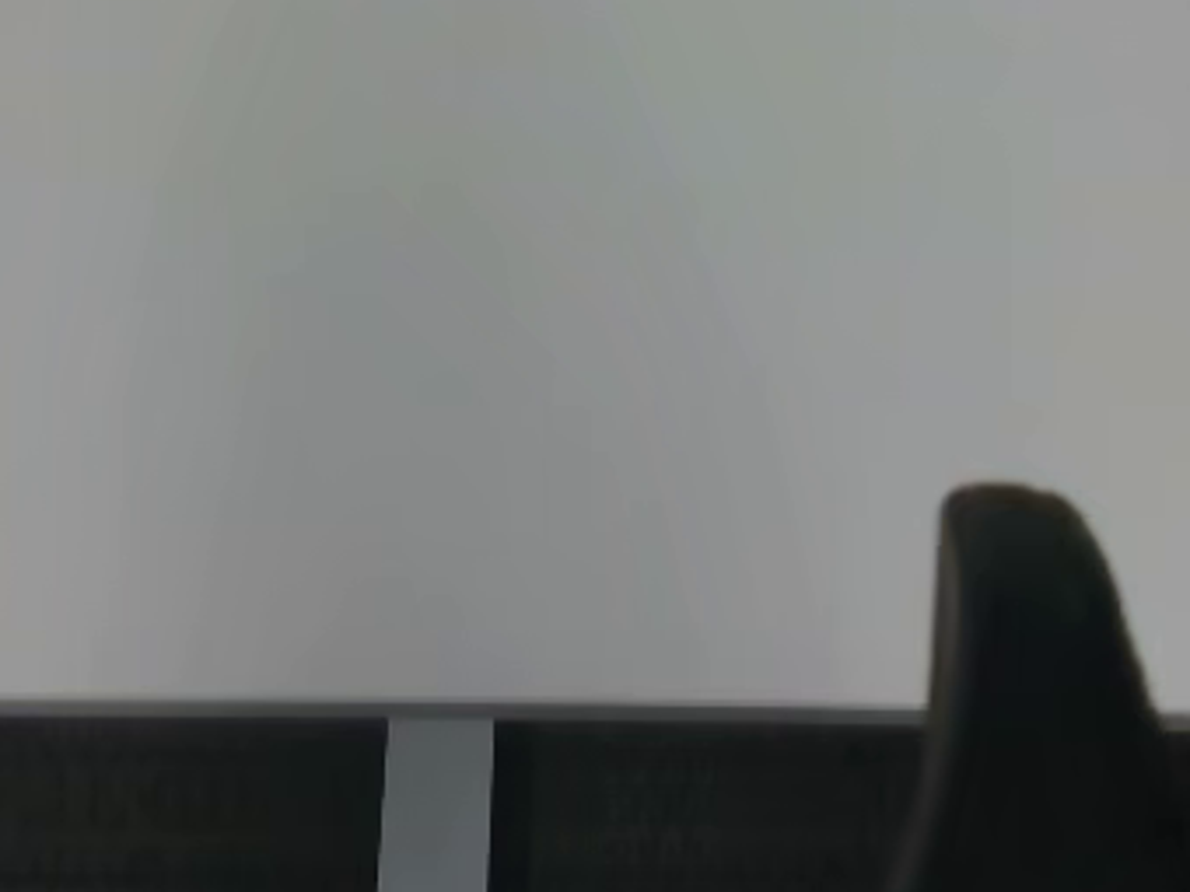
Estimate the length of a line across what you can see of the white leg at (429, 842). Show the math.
Actual size ~ 6.1 cm
Opposite edges: (381, 841), (486, 844)
Size in the image = sqrt((486 - 381)**2 + (844 - 841)**2) = 105 px
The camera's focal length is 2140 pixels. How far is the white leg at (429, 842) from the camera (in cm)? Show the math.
Depth = focal length * actual size / size in the image = 2140 * 6.1 / 105 = 124.3 cm
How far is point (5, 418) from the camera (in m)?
0.51
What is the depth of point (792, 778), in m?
1.26
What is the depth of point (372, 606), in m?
0.48
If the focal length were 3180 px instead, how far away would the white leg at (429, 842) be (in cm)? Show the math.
Depth = focal length * actual size / size in the image = 3180 * 6.1 / 105 = 184.7 cm
